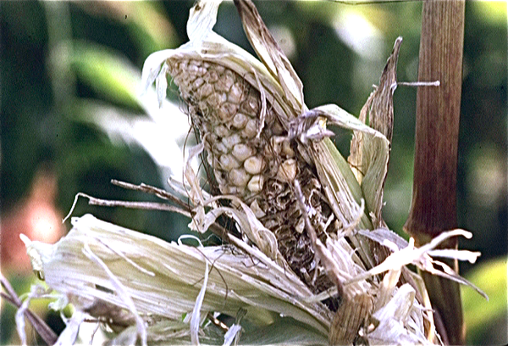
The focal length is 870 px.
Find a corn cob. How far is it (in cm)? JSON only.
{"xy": [255, 159], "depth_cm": 48.8}
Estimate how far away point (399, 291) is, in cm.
47.7
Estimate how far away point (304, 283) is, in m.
0.495
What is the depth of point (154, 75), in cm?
49.1
